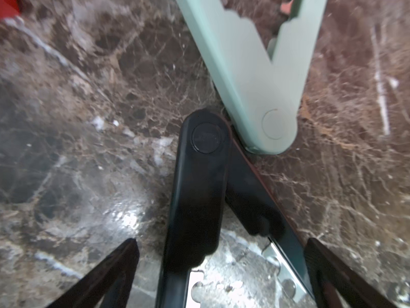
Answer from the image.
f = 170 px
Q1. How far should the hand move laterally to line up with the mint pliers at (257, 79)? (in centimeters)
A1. 2.2 cm to the right.

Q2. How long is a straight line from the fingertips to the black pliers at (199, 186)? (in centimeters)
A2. 3.3 cm.

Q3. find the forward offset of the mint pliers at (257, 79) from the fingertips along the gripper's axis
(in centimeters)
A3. 4.5 cm.

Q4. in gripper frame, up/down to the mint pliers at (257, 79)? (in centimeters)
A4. 7.6 cm up.

